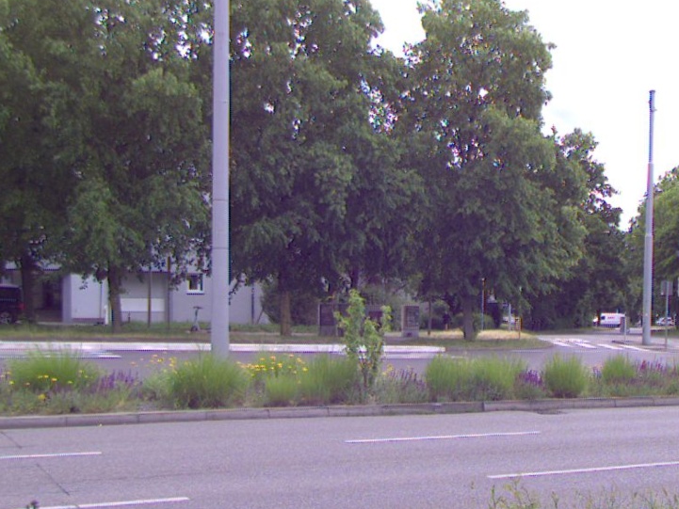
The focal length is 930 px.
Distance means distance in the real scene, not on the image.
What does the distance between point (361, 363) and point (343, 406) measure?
56.8 inches

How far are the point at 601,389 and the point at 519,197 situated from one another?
61.7 ft

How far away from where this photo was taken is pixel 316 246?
34506 mm

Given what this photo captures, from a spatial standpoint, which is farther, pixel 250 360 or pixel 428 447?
pixel 250 360

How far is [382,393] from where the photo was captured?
15765 mm

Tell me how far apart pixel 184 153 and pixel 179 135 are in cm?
61

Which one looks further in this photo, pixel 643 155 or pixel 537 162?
pixel 643 155

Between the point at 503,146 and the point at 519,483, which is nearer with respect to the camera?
the point at 519,483

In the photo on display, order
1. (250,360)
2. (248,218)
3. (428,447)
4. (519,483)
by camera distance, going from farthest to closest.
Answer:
(248,218) > (250,360) > (428,447) > (519,483)

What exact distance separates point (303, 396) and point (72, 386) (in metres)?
3.57

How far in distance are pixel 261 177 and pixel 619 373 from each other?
18173 mm

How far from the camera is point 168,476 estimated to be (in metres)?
8.40

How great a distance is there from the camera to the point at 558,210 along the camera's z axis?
39542 mm

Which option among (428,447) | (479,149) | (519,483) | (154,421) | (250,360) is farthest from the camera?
(479,149)

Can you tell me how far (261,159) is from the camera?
33.6 metres

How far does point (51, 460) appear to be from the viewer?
9290 mm

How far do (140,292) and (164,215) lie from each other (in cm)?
2277

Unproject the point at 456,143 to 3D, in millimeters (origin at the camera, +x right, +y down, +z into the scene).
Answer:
(4783, -4314, 37651)

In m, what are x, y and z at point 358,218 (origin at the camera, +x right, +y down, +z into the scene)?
(0.78, -1.30, 35.36)

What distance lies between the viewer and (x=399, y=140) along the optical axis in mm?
35688

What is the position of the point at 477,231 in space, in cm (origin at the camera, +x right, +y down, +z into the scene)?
(535, -84, 3547)

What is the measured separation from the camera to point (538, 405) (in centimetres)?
1565

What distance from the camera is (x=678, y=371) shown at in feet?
62.3
